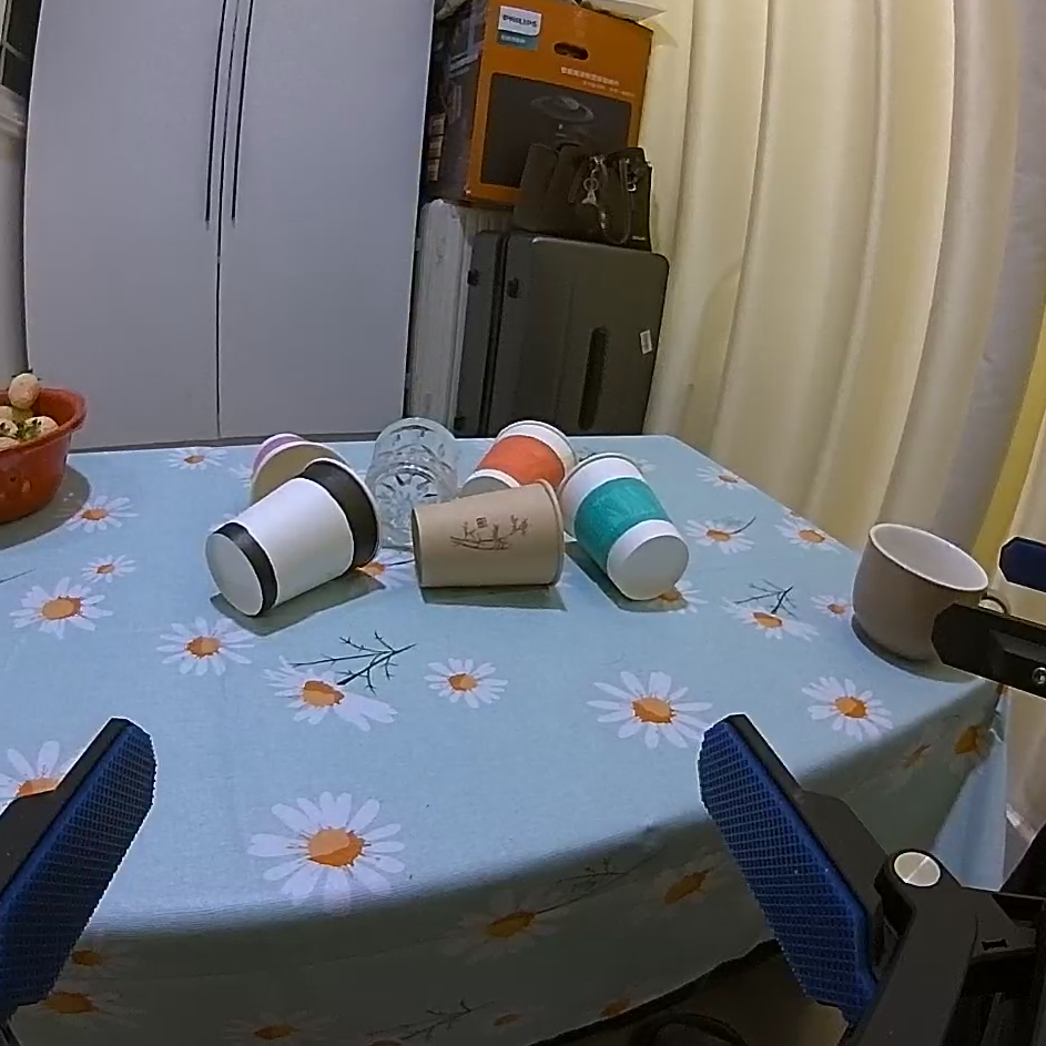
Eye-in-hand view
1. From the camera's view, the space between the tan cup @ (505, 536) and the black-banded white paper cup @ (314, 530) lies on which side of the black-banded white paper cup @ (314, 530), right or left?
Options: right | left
right
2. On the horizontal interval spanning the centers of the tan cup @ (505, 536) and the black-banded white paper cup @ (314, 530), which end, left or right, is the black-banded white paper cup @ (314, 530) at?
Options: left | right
left
